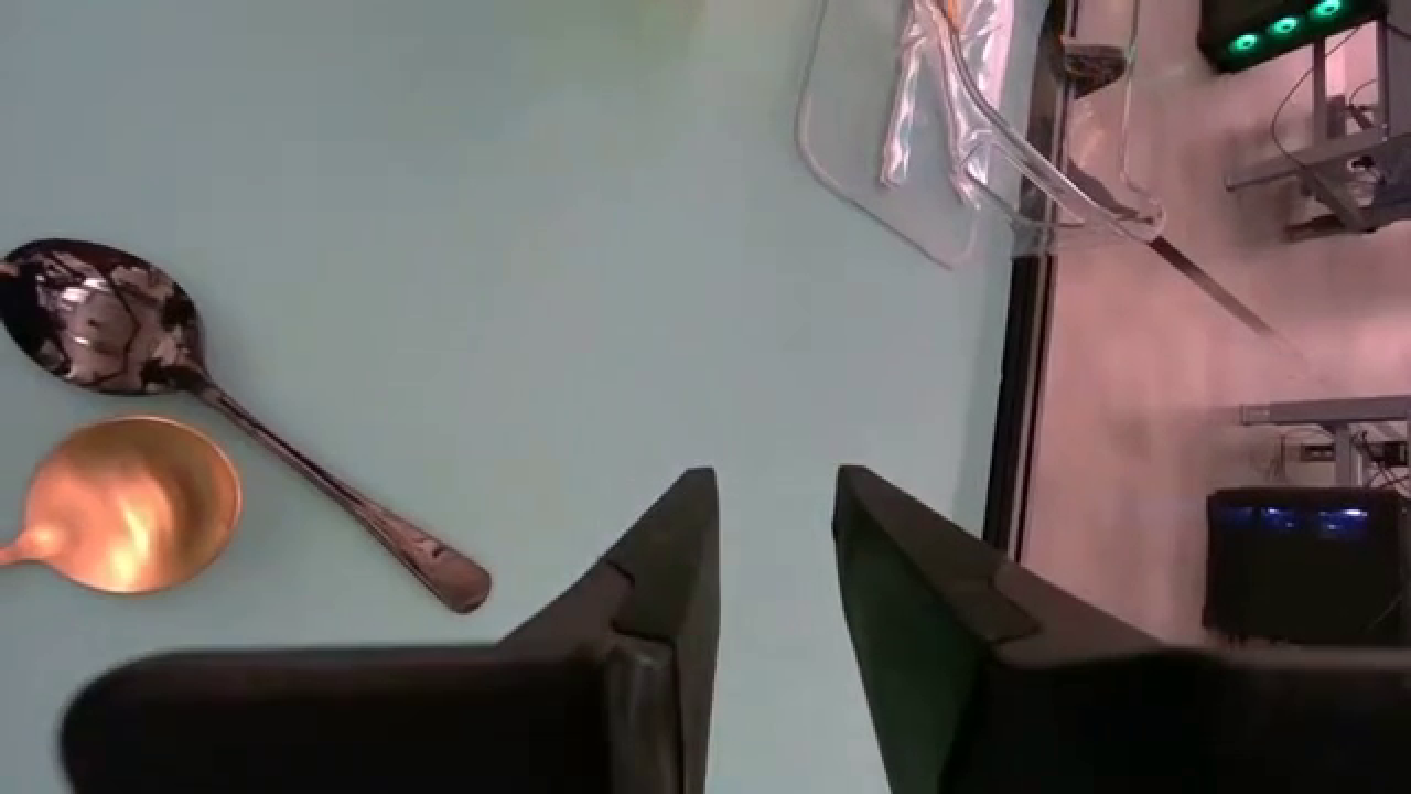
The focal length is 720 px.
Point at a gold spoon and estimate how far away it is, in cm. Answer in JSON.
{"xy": [135, 488], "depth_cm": 19.3}
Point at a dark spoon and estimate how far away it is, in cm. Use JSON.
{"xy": [100, 318], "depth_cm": 19.9}
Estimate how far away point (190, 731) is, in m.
0.036
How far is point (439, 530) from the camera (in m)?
0.252
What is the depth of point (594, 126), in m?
0.303
